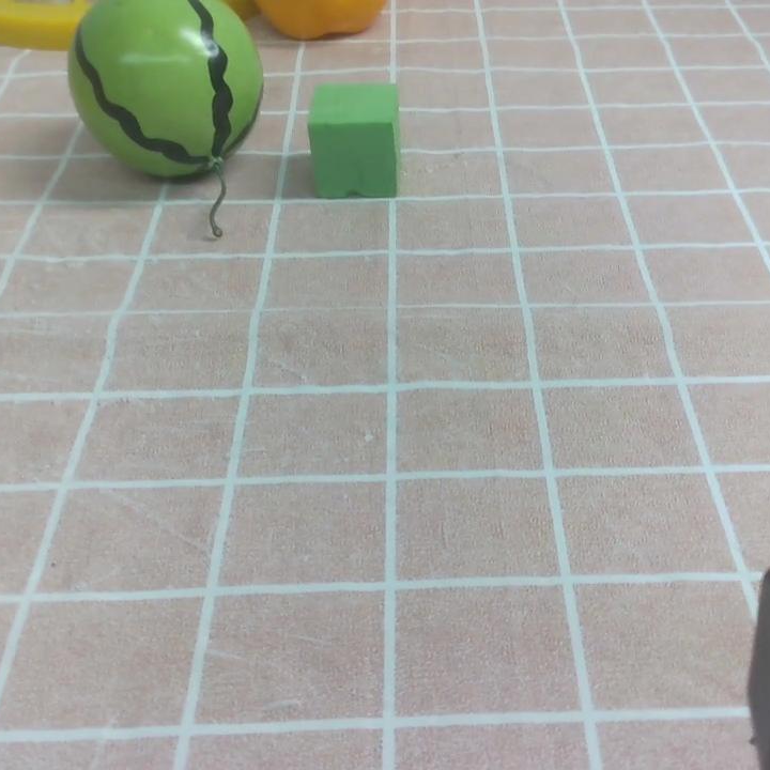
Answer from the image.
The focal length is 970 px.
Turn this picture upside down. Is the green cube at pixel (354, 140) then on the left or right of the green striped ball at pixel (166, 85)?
left

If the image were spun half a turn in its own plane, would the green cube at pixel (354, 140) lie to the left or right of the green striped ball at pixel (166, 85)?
left

